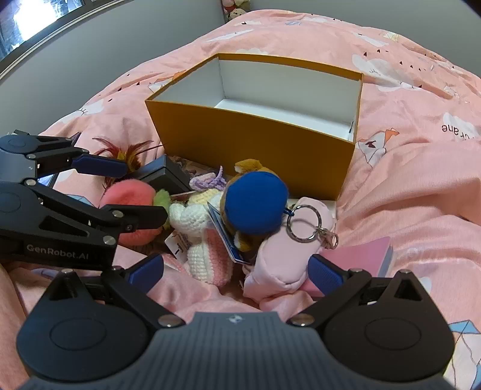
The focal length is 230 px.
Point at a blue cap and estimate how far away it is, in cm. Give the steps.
Location: (256, 199)
Edges: (253, 234), (259, 171)
Size in the image = √((259 - 253)² + (234 - 171)²) = 63 px
True size ≈ 4.7 cm
Depth = focal length × true size / size in the image = 230 × 4.7 / 63 = 17.2 cm
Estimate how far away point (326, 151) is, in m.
0.23
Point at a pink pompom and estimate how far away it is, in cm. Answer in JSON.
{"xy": [136, 193], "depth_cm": 23.2}
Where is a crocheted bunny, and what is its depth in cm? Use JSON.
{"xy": [209, 263], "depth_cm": 22.6}
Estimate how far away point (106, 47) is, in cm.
98.4
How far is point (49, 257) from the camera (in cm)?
7.5
